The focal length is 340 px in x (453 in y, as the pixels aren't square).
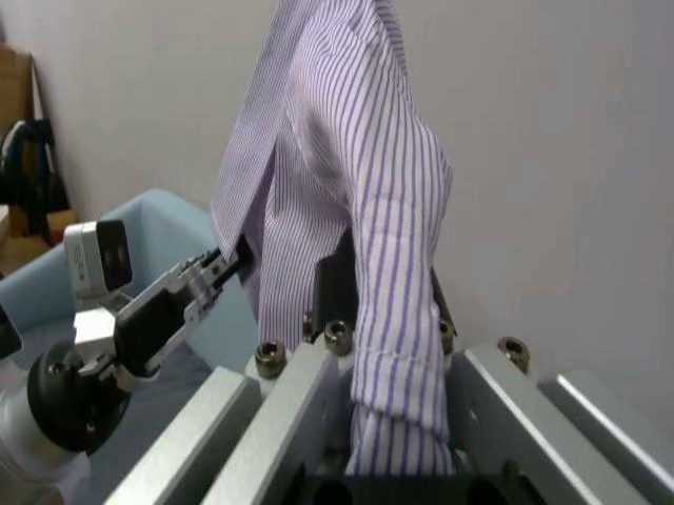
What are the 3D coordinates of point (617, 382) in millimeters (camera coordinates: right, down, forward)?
(404, 136, 481)

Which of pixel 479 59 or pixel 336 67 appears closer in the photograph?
pixel 336 67

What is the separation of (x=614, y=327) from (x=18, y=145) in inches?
88.92

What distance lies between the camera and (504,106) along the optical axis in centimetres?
51.7

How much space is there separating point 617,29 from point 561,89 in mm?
71

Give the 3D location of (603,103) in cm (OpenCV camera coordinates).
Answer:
(35.1, -14.8, 43.9)

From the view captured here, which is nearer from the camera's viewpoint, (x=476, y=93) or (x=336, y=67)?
(x=336, y=67)

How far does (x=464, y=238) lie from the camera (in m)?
0.602

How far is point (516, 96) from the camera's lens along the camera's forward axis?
0.503 meters

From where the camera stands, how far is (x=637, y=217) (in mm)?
437

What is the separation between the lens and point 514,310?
566 millimetres

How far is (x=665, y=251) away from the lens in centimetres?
42.5

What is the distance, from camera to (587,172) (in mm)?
464

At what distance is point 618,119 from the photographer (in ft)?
1.416

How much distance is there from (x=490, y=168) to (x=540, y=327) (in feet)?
0.679

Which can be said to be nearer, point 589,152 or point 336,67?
point 336,67

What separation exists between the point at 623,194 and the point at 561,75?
0.143m

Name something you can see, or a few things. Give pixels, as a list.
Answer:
- striped fabric (348,159)
